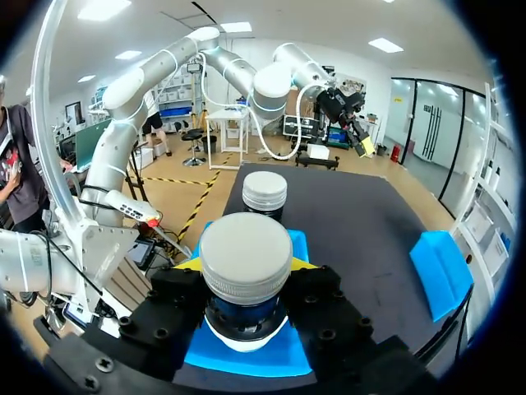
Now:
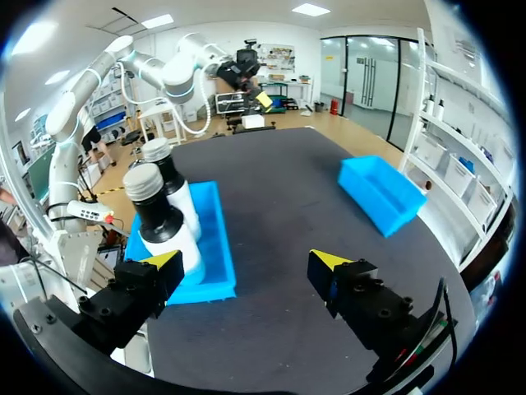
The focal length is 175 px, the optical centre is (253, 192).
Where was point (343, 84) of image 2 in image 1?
[407, 130]
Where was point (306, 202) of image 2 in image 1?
[380, 273]
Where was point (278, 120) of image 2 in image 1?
[341, 156]
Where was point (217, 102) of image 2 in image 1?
[285, 122]
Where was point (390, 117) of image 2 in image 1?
[447, 175]
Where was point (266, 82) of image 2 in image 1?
hidden
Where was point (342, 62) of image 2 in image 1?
[409, 107]
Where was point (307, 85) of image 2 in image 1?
[374, 126]
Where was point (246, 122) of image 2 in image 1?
[311, 150]
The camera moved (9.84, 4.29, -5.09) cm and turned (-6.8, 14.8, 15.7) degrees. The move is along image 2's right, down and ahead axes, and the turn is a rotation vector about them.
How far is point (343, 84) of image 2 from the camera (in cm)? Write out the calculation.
Same point in image 1: (407, 130)
Lens distortion: too large to triangulate
Depth by eye ≈ 343.4 cm
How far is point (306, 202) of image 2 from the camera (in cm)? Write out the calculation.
Same point in image 1: (380, 273)
Lens distortion: too large to triangulate
Depth by eye ≈ 40.4 cm
